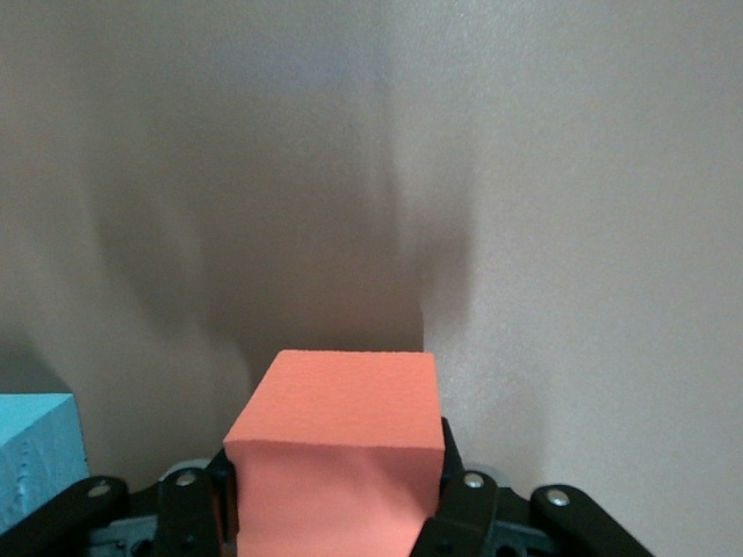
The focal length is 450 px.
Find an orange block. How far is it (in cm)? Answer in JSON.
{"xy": [333, 446], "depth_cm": 12.1}
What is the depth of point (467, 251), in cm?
17.4
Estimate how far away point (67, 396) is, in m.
0.192
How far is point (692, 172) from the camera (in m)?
0.164
